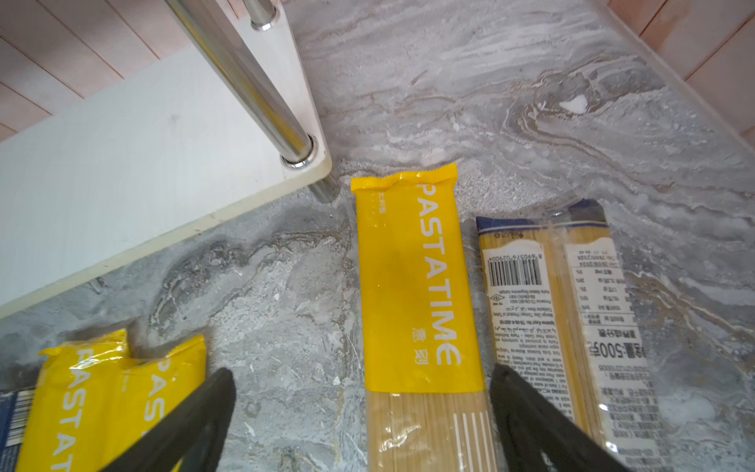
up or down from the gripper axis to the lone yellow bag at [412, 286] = Down
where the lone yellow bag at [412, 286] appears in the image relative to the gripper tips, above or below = Above
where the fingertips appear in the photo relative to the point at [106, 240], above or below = Below
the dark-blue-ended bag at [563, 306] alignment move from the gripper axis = Right by 13.6 cm, down by 3.0 cm
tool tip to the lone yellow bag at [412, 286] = 10.8 cm
